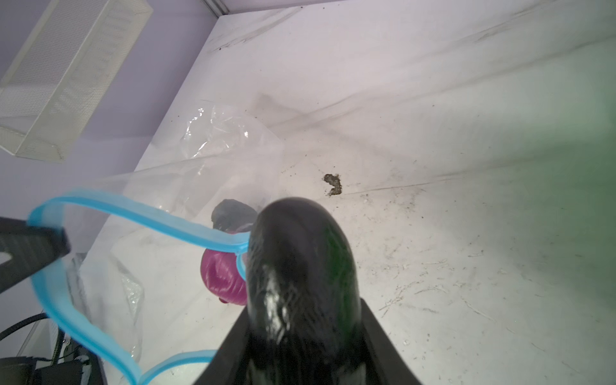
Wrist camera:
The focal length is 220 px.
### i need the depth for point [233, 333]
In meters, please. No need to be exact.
0.07 m.

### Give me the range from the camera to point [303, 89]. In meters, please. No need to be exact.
0.34 m.

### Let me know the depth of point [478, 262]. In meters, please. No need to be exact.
0.18 m.

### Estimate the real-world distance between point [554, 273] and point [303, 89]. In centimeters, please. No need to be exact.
33 cm.

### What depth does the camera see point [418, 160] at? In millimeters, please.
226 mm.

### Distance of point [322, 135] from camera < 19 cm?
No.

